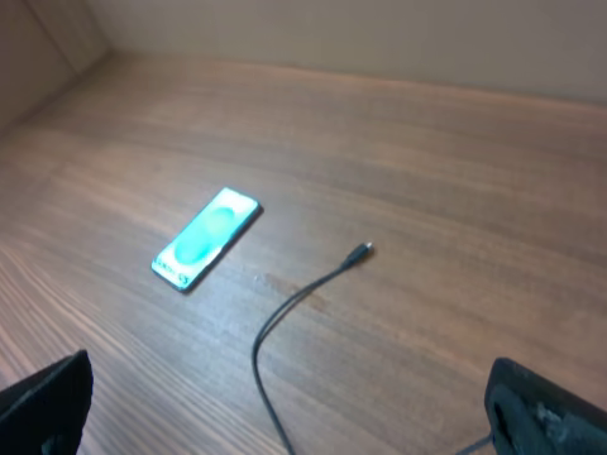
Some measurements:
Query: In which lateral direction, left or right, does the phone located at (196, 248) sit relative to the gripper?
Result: Left.
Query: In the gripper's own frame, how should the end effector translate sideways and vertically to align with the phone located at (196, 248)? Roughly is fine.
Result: Left: 11 centimeters; down: 16 centimeters.
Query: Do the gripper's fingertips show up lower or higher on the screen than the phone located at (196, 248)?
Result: Lower.
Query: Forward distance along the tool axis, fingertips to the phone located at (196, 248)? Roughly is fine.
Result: 37 centimeters.
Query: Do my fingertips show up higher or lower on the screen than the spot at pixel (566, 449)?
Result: Higher.
